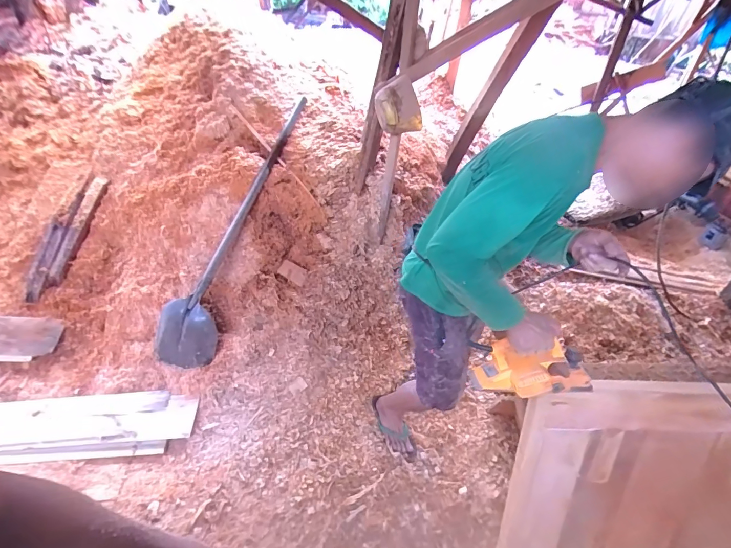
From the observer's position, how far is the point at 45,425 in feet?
4.686

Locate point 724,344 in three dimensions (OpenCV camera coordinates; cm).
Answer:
(198.4, 38.9, 206.8)

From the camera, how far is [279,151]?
1.691 meters

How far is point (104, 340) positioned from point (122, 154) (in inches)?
34.39

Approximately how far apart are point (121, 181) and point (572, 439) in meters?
2.113

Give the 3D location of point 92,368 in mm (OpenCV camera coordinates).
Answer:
(-1176, 407, 1610)

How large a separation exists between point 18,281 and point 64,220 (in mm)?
359

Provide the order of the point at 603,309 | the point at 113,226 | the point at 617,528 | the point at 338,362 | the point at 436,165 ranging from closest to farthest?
the point at 617,528, the point at 338,362, the point at 113,226, the point at 603,309, the point at 436,165

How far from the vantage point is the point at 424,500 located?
4.387 feet

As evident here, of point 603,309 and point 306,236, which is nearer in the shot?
point 306,236

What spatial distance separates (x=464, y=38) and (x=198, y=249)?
1.375m

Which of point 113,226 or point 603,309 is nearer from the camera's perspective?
point 113,226

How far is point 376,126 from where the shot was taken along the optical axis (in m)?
1.636

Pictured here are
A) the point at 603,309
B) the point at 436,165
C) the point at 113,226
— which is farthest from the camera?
the point at 436,165

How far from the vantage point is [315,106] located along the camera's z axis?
6.023ft

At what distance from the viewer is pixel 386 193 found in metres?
1.781

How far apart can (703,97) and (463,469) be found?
4.354 feet

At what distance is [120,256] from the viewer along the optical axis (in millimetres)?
1716

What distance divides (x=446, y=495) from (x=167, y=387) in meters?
1.175

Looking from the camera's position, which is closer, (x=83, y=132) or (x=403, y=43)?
(x=403, y=43)

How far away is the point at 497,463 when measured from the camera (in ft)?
4.682

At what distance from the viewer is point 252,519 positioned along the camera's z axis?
1261 mm

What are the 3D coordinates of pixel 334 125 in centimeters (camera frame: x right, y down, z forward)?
(-15.4, -72.9, 183.4)
